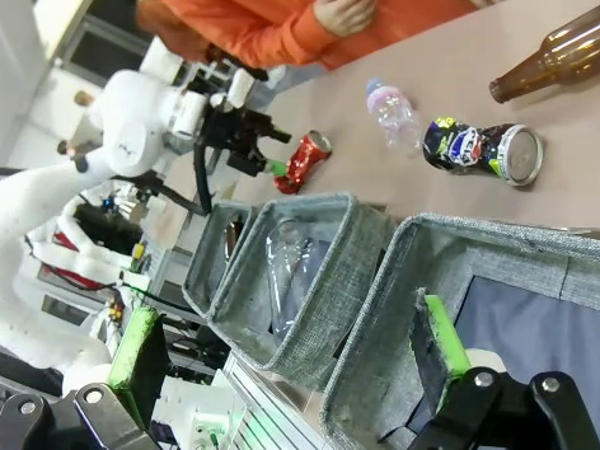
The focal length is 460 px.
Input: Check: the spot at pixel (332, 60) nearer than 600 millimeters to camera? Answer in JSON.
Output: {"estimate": false}
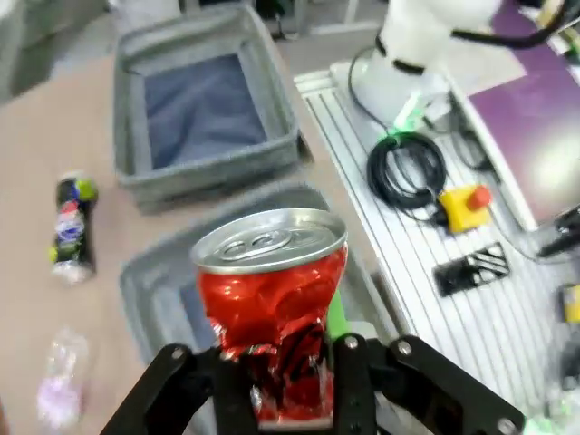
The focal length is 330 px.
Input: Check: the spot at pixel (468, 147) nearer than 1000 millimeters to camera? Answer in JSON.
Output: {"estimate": true}
